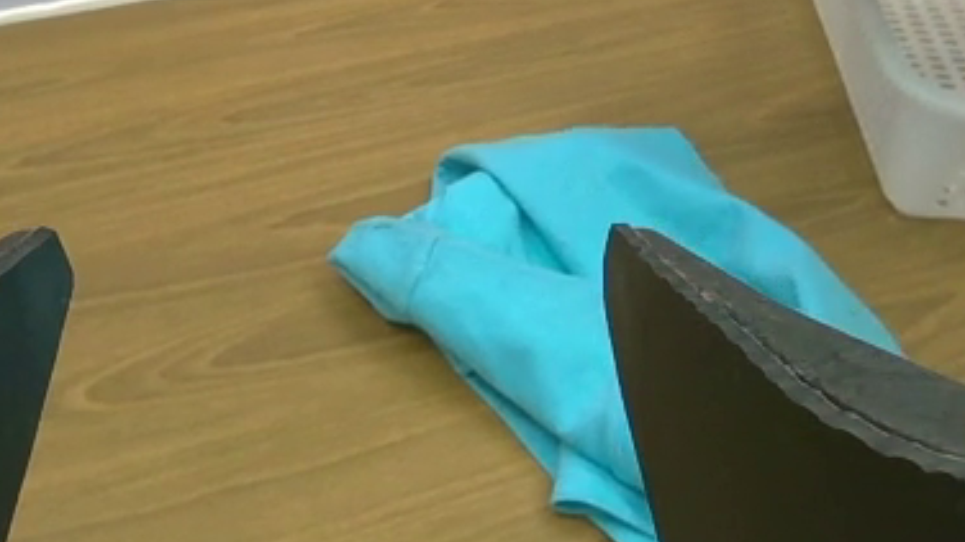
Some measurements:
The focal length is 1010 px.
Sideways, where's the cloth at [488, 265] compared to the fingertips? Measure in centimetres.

5.7cm right

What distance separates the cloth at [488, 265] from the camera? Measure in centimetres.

44.8cm

